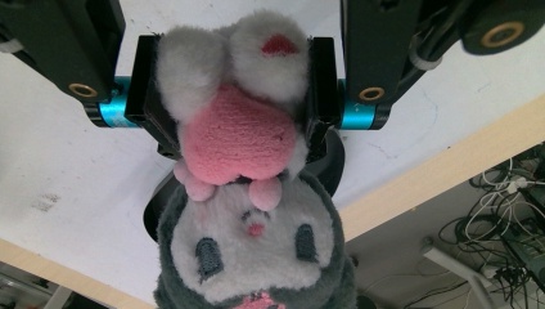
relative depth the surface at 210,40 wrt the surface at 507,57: -19.5 cm
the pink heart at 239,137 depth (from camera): 5.9 cm
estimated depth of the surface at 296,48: 6.9 cm
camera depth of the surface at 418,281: 164.7 cm
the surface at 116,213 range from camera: 40.4 cm
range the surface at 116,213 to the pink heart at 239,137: 41.8 cm
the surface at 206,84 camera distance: 6.3 cm
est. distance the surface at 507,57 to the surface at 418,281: 174.8 cm
